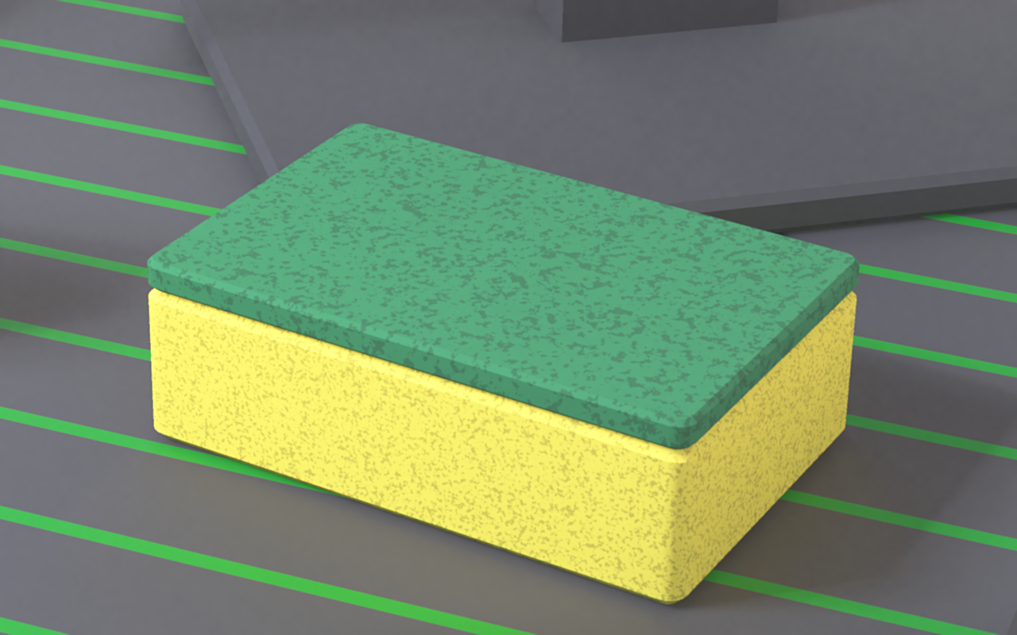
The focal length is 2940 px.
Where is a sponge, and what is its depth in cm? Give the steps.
Pixel: (506, 354)
Edge pixels: (147, 264), (826, 447)
Apparent size = √((826 - 147)² + (447 - 264)²) = 703 px
Real size ≈ 13.2 cm
Distance = focal length × real size / apparent size = 2940 × 13.2 / 703 = 55.2 cm
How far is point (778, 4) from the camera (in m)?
0.730
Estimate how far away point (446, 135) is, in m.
0.659
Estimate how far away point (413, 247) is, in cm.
54.9
